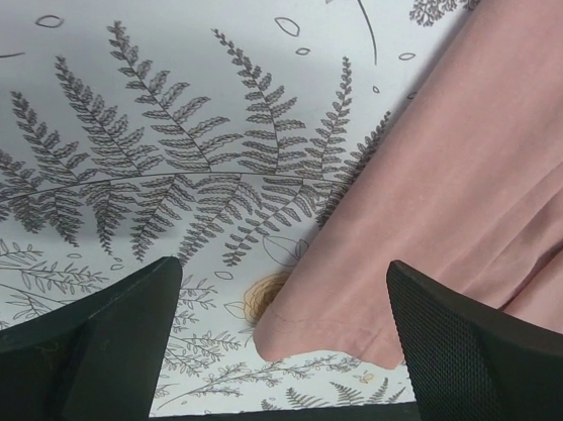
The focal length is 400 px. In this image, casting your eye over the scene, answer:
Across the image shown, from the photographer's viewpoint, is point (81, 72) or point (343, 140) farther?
point (343, 140)

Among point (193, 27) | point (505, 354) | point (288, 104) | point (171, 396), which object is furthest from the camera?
point (171, 396)

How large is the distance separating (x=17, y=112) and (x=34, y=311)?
9.4 cm

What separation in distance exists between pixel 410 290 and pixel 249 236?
2.98 inches

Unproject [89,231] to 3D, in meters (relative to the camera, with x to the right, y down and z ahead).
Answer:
(-0.074, 0.008, 0.153)

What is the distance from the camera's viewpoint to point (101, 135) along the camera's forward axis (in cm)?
13.2

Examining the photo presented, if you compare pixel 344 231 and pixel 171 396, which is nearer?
pixel 344 231

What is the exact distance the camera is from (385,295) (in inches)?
8.15

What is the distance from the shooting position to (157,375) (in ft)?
0.411

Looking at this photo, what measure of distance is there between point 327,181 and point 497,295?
141 millimetres

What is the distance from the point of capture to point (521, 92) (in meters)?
0.143

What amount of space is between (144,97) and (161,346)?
80mm

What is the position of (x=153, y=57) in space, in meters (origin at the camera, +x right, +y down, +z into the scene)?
(-0.039, -0.046, 0.120)

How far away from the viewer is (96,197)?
14.5 cm

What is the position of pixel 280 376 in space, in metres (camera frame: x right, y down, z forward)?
(-0.001, 0.104, 0.247)

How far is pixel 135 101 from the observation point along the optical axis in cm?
12.7

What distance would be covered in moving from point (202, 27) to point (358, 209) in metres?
0.089

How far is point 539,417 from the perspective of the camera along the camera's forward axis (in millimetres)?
60

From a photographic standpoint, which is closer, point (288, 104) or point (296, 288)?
point (288, 104)

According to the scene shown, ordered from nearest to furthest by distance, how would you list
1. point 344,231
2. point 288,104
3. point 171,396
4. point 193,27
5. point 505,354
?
point 505,354
point 193,27
point 288,104
point 344,231
point 171,396

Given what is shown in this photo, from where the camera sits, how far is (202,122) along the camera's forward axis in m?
0.136

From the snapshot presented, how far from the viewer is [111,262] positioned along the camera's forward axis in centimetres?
16.5

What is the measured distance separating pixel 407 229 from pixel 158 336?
0.374 ft
